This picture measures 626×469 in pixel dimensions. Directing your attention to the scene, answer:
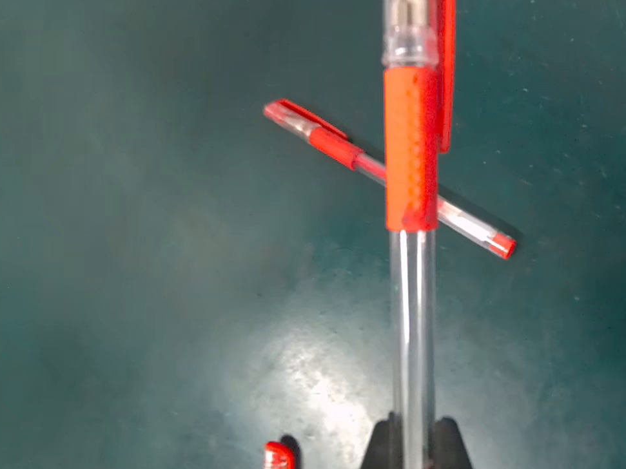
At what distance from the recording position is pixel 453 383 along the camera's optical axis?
17.9cm

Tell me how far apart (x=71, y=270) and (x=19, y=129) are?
147mm

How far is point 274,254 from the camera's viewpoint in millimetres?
242

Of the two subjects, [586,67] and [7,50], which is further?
[7,50]

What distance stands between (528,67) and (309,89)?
4.69 inches

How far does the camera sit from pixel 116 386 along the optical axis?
11.60 inches

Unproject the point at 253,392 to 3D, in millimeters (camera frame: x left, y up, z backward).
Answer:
(27, -74, -237)

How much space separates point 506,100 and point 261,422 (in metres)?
0.19

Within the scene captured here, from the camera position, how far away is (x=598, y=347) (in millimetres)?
149

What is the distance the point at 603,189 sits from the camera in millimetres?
153

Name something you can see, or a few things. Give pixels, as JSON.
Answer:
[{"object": "capped pen", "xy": [410, 158]}]

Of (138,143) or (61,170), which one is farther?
(61,170)

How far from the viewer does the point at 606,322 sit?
0.15 metres

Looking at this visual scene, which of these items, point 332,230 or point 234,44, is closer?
point 332,230

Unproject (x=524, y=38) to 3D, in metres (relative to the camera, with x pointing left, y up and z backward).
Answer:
(-0.097, 0.084, -0.179)

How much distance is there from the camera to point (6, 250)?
388 millimetres

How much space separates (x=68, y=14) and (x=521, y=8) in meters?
0.37

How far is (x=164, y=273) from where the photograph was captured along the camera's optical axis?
28.6 centimetres
